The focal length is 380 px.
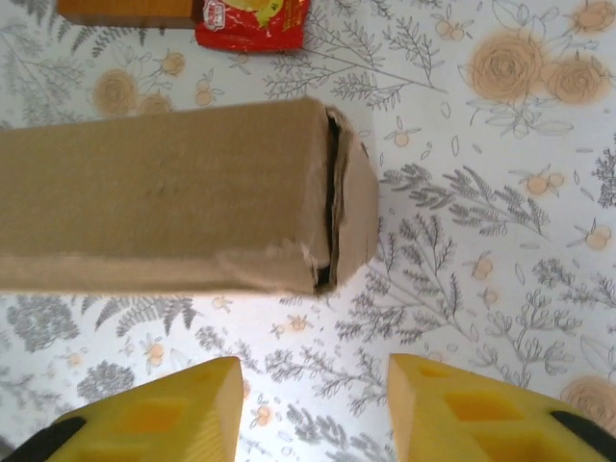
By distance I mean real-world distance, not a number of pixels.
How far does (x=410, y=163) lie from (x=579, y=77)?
0.11m

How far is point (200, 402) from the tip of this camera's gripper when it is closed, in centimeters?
3.3

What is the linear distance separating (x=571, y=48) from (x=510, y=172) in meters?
0.08

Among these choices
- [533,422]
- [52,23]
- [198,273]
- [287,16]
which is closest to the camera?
[533,422]

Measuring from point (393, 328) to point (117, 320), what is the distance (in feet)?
0.72

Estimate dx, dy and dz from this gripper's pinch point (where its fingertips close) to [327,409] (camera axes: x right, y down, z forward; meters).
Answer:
(0.011, 0.092, 0.173)

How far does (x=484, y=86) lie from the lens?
0.24 m

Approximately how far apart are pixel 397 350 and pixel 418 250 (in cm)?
7.0

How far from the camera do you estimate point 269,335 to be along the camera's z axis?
0.904 ft

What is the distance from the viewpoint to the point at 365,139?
258mm

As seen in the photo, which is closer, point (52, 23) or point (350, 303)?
point (350, 303)

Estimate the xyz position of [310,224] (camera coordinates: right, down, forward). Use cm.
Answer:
(0.0, -0.1, 8.5)

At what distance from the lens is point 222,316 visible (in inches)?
11.17

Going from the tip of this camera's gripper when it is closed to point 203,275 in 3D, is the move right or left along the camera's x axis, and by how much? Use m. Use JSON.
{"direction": "left", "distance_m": 0.026}

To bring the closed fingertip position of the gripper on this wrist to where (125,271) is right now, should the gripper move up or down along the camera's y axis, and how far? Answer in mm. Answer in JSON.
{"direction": "up", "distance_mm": 26}

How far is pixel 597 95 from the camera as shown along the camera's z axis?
0.744 ft

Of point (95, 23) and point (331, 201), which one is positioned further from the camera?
point (95, 23)

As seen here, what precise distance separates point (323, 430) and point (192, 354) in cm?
11.4

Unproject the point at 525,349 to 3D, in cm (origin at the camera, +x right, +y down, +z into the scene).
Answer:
(13.7, 7.6, 23.7)

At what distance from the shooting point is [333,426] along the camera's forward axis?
0.27 metres

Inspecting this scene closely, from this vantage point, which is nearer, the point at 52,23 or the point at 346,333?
the point at 346,333

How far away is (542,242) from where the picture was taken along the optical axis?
23.4 centimetres

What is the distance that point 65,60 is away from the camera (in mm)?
313

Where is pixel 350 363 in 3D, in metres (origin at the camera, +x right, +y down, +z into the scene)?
(0.028, 0.093, 0.262)

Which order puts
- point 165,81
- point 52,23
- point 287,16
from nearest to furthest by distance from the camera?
1. point 287,16
2. point 165,81
3. point 52,23

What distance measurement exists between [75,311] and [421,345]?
0.917 feet

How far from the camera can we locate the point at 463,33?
0.24 metres
